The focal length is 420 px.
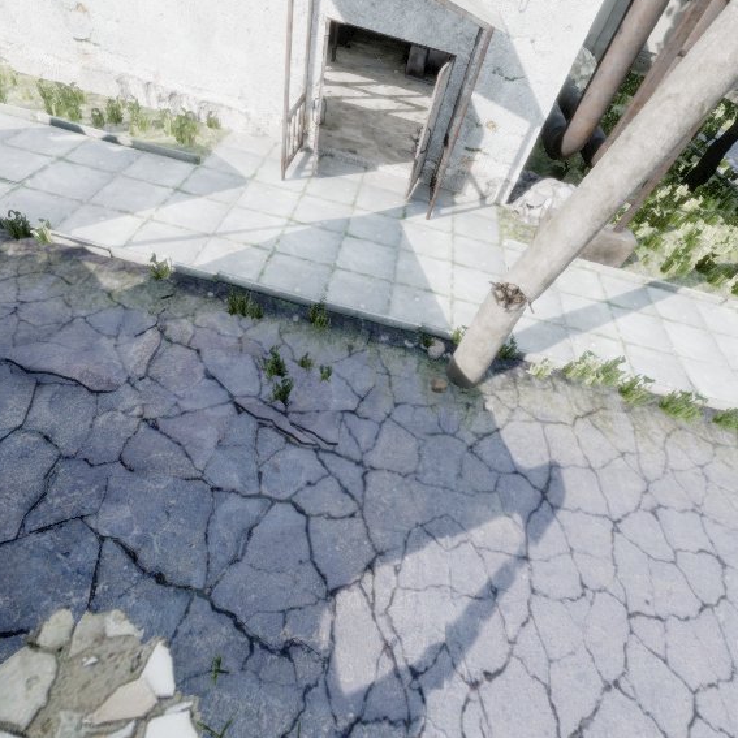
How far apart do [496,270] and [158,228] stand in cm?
577

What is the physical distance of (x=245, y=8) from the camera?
7679mm

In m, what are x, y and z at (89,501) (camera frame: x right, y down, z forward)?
(-2.58, 1.23, 3.74)

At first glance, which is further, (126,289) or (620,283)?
(620,283)

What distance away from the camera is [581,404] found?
19.5 feet

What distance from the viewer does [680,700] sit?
3.72 metres

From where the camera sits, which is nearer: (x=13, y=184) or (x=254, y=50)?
(x=13, y=184)

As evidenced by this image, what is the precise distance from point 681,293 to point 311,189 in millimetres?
7695

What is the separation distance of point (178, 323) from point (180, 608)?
3.40 meters

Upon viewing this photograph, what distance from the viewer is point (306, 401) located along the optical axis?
5008 mm

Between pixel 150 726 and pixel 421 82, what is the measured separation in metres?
16.4

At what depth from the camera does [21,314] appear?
498 cm

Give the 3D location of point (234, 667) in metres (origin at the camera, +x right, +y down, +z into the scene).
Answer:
(-1.07, 2.38, 3.19)

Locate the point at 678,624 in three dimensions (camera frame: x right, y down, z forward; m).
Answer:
(3.15, 2.61, 4.18)

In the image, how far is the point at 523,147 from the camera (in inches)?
342

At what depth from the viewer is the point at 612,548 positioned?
15.0 feet

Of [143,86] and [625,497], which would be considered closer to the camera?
[625,497]

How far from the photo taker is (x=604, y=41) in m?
21.4

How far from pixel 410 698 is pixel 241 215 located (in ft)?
23.2

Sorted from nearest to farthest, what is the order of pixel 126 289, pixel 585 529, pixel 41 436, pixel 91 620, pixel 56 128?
1. pixel 91 620
2. pixel 41 436
3. pixel 585 529
4. pixel 126 289
5. pixel 56 128

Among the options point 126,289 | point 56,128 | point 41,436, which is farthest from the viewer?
point 56,128

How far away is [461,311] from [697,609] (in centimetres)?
465

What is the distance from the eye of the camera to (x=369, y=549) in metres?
4.02
